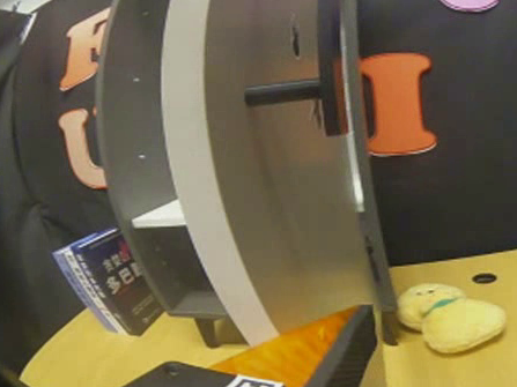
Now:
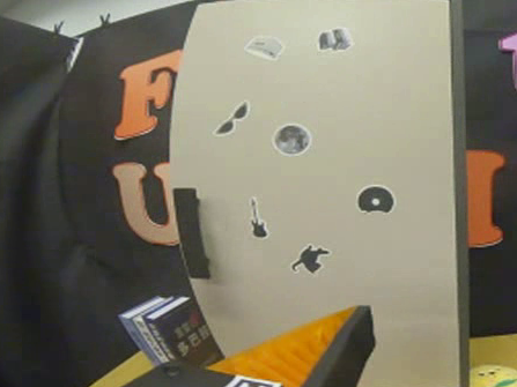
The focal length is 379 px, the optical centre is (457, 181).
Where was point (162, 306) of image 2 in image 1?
[91, 238]
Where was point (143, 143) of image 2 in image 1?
[85, 89]
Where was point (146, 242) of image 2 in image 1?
[89, 187]
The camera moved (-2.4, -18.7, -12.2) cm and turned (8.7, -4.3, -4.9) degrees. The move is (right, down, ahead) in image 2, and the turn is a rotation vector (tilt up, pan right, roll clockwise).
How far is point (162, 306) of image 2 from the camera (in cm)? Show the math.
In image 1: (91, 238)
Lens distortion: too large to triangulate
Estimated depth ≈ 63.3 cm
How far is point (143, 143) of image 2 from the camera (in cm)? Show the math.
In image 1: (85, 89)
Lens distortion: too large to triangulate
Estimated depth ≈ 90.3 cm
